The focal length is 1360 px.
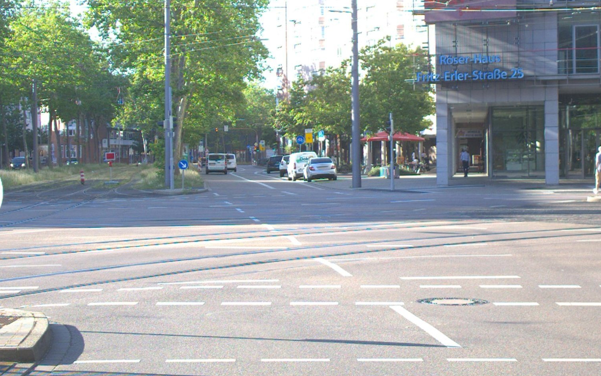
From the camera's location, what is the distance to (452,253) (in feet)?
69.0

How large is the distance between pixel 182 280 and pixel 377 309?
164 inches

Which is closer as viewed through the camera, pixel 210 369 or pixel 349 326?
pixel 210 369

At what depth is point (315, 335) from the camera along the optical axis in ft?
38.7

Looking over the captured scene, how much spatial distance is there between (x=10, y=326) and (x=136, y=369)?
2.04m

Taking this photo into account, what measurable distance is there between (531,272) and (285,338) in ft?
23.0

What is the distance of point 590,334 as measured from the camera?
11967mm

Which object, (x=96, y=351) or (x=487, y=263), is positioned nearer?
(x=96, y=351)

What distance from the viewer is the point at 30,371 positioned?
983cm

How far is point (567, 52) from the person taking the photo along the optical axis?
205 feet

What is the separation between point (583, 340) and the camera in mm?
11519

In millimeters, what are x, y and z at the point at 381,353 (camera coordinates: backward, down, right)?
(-10819, 1304, 648)

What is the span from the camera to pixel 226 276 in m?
17.7

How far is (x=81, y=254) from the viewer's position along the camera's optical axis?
2164 cm

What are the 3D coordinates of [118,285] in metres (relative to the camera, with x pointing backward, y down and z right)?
(-16.88, 1.20, -2.26)

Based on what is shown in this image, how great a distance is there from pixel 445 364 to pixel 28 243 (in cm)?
1652

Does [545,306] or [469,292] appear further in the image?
[469,292]

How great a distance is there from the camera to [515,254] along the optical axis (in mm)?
20624

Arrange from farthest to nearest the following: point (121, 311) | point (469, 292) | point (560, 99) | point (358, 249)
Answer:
point (560, 99) > point (358, 249) > point (469, 292) > point (121, 311)

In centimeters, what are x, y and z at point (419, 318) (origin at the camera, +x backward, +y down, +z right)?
(-1302, 124, 113)

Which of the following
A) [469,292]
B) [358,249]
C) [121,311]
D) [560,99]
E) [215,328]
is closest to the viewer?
[215,328]

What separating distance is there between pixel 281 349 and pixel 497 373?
1938mm

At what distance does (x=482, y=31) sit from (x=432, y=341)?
5378 centimetres
